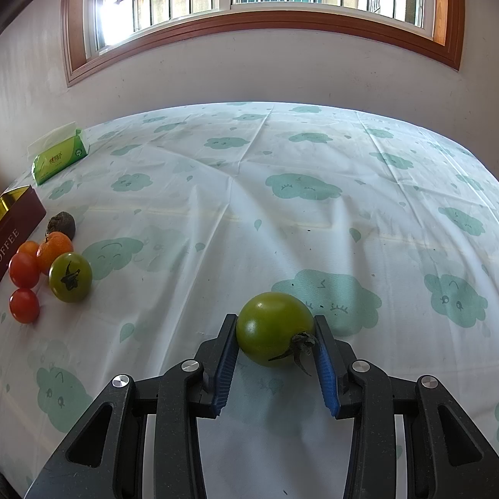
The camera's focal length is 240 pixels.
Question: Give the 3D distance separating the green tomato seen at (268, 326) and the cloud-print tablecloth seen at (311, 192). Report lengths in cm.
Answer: The segment joining the green tomato and the cloud-print tablecloth has a length of 15.0 centimeters.

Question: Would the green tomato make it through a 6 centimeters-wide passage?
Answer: Yes.

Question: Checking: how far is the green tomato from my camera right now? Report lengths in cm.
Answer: In camera coordinates, the green tomato has a depth of 9.8 centimeters.

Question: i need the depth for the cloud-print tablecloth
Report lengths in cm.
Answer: The photo places the cloud-print tablecloth at a depth of 21.1 centimeters.

